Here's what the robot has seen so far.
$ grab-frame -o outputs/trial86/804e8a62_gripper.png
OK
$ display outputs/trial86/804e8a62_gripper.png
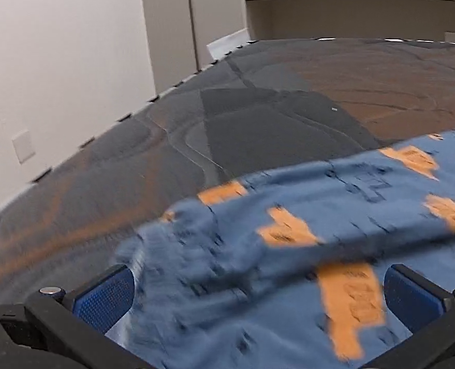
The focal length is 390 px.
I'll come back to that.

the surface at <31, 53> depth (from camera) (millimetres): 1266
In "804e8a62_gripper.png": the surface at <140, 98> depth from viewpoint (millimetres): 1917
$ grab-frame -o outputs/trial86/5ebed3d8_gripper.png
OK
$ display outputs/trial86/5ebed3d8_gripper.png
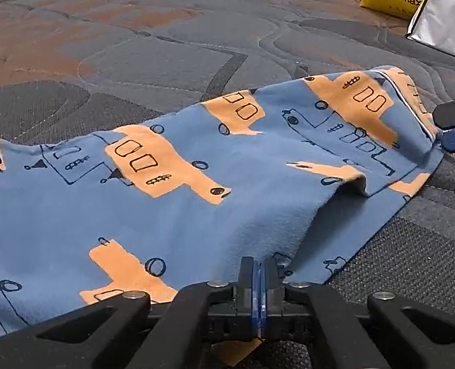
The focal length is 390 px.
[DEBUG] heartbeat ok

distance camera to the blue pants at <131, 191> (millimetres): 211
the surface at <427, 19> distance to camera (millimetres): 645
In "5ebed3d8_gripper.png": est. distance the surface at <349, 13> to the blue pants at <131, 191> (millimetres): 830
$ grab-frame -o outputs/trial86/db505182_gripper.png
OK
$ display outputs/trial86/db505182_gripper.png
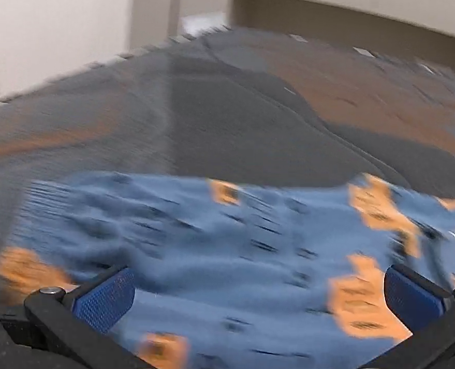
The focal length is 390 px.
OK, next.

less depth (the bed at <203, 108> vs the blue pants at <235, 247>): blue pants
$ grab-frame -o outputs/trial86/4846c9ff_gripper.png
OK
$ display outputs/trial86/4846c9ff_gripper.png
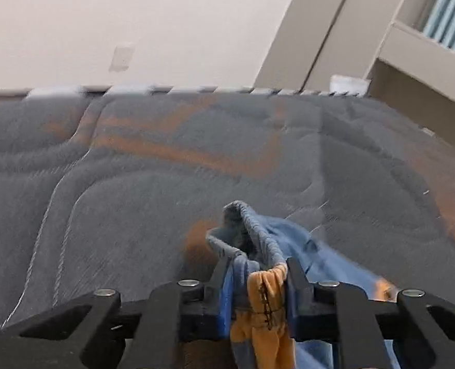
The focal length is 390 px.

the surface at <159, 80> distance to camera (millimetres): 1576
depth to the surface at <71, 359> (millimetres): 65
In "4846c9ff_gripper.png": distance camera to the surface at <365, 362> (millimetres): 63
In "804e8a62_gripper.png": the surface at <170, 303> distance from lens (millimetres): 223
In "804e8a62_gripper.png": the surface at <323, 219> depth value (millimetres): 270
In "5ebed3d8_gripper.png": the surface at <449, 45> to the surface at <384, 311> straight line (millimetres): 728
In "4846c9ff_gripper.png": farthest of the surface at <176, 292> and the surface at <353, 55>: surface at <353, 55>
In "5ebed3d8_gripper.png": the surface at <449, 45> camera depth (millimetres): 625
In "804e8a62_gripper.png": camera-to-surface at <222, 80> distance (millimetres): 799
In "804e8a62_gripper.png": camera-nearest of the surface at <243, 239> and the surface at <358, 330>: surface at <358, 330>
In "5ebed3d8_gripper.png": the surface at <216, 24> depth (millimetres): 613
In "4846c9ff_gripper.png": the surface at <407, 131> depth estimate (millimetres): 978
